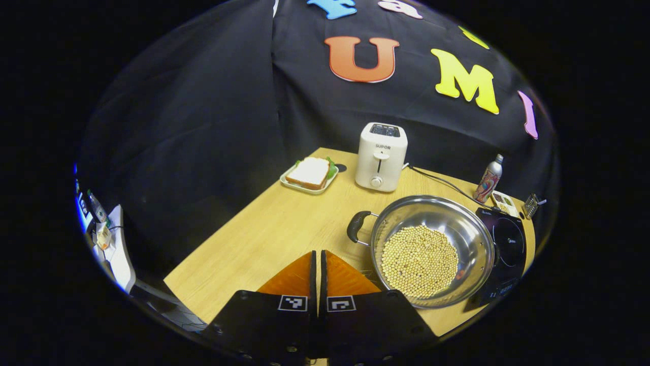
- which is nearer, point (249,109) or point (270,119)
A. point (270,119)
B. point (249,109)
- B. point (249,109)
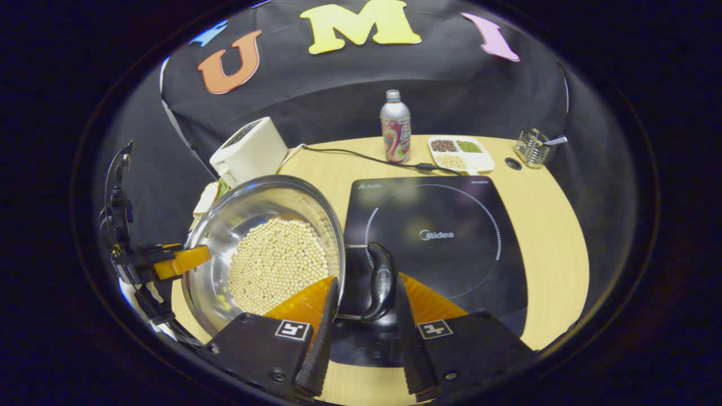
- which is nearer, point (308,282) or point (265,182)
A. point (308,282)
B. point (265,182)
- A. point (308,282)
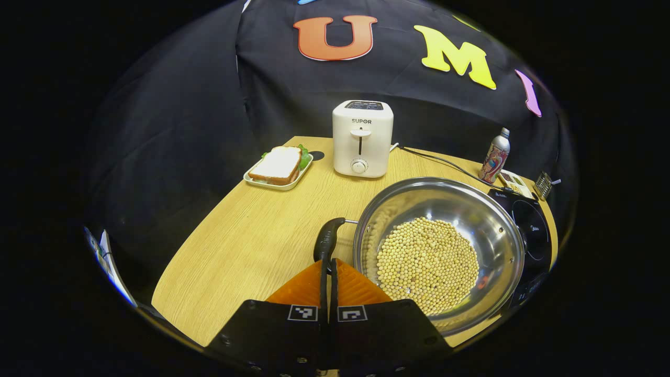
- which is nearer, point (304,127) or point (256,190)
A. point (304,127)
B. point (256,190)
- B. point (256,190)
